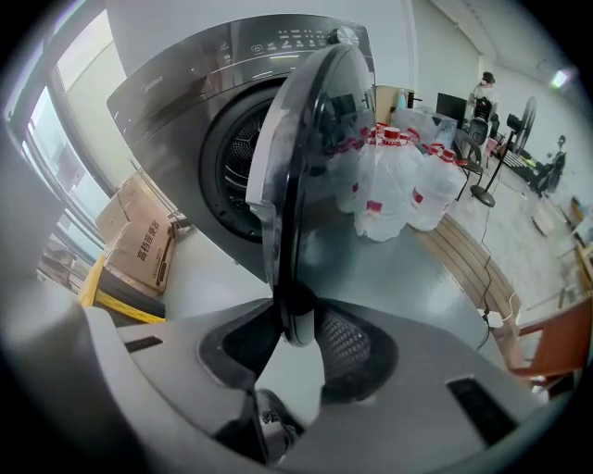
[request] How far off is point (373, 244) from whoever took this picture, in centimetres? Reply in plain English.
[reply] The camera sees point (373, 244) at a depth of 73.1 cm.
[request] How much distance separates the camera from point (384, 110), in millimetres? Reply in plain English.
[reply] The distance from the camera to point (384, 110) is 1024 mm.
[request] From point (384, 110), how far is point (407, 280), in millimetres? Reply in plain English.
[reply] The 3D distance between point (384, 110) and point (407, 280) comes to 1567 mm.
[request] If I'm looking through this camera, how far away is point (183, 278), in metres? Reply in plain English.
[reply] The camera is separated from point (183, 278) by 0.855 m.
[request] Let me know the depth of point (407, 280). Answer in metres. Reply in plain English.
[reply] The camera sees point (407, 280) at a depth of 0.569 m.
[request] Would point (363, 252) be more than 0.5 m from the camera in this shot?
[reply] Yes.
